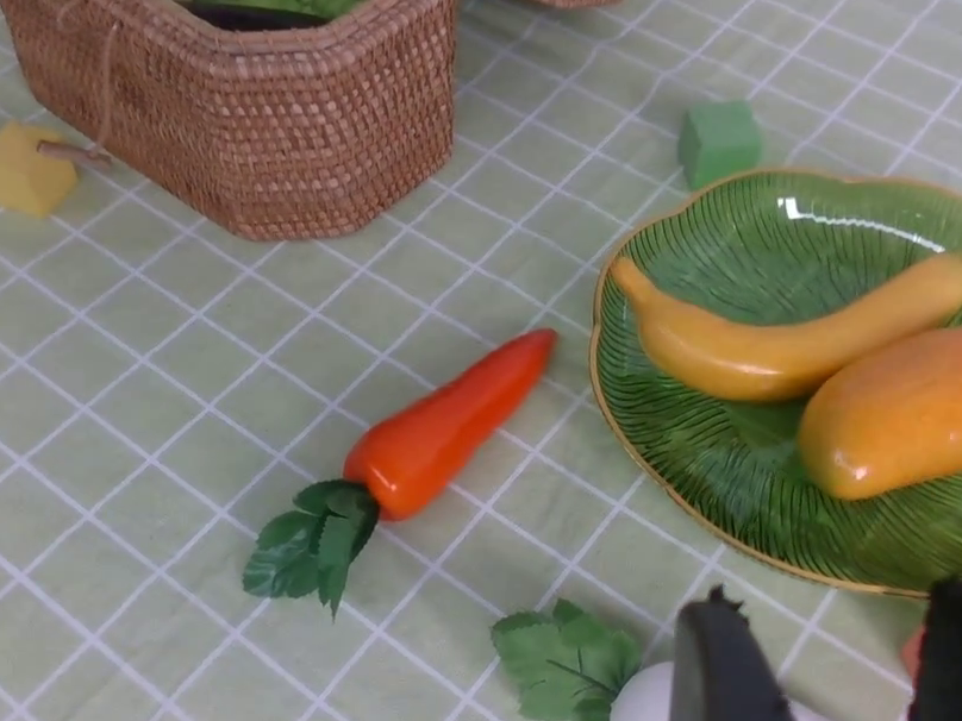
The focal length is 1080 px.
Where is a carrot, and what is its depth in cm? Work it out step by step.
Position in the image: (406, 457)
Edge pixels: (275, 596), (496, 348)
Span in pixels = √((496 − 275)² + (596 − 348)²) = 332 px
Real span ≈ 16.3 cm
Distance = focal length × real span ÷ span in pixels = 1080 × 16.3 ÷ 332 = 53.0 cm
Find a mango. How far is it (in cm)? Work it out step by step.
Position in the image: (919, 413)
Edge pixels: (900, 342), (937, 478)
Span in pixels = √((937 − 900)² + (478 − 342)²) = 141 px
Real span ≈ 6.3 cm
Distance = focal length × real span ÷ span in pixels = 1080 × 6.3 ÷ 141 = 48.3 cm
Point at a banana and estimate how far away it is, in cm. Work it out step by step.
Position in the image: (745, 362)
Edge pixels: (638, 329), (939, 326)
Span in pixels = √((939 − 638)² + (329 − 326)²) = 301 px
Real span ≈ 13.4 cm
Distance = focal length × real span ÷ span in pixels = 1080 × 13.4 ÷ 301 = 48.1 cm
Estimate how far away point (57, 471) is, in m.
0.524
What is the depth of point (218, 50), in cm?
51.3
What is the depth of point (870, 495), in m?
0.456
